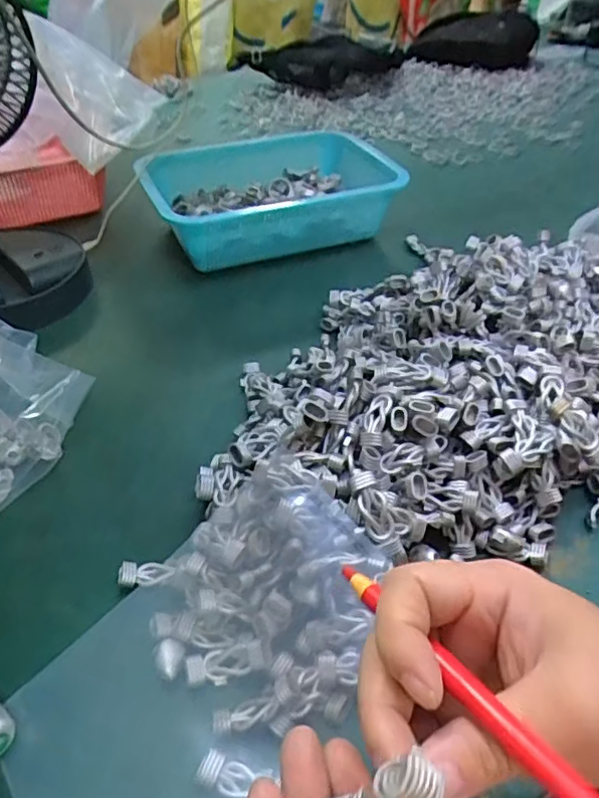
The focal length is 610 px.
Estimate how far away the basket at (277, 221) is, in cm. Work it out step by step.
Endpoints: (159, 216), (403, 167)
True size ~ 29.3 cm
Size in pixels = sqrt((403 - 159)**2 + (216 - 167)**2) = 249 px
Depth = focal length * true size / size in pixels = 610 * 29.3 / 249 = 71.8 cm
